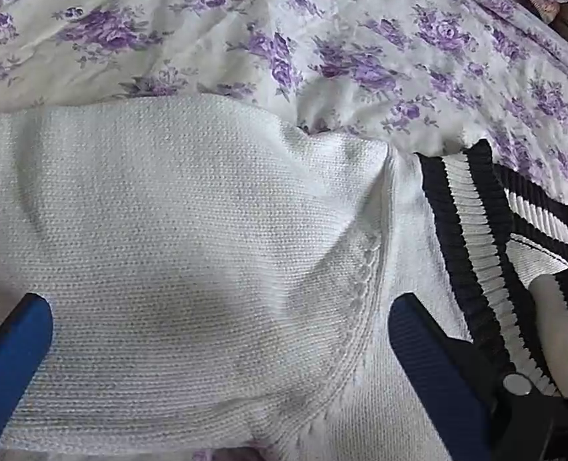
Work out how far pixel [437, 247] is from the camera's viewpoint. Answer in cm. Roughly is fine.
Maybe 20 centimeters.
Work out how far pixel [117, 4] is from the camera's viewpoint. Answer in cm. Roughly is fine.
Maybe 20 centimeters.
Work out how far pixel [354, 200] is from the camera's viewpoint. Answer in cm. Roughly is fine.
Maybe 20 centimeters.
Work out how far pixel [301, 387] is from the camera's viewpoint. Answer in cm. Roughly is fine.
Maybe 14 centimeters.
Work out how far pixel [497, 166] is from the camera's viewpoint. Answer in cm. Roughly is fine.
Maybe 27 centimeters.
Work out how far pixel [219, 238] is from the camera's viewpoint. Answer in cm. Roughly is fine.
Maybe 15 centimeters.
